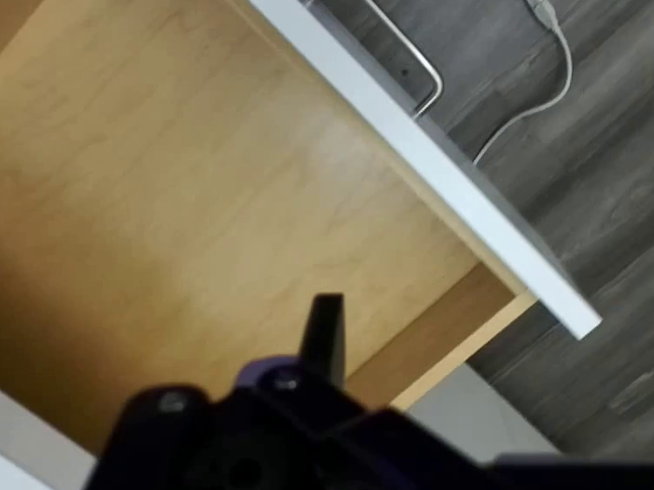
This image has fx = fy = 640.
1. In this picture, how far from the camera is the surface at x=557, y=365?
54.8 inches
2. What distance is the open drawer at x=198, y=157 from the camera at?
19.3 inches
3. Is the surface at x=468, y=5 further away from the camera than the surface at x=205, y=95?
yes
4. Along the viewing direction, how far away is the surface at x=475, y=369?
55.4 inches
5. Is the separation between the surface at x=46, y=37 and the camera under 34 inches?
yes
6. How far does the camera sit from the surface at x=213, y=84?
18.5 inches
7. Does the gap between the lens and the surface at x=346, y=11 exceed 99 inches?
no
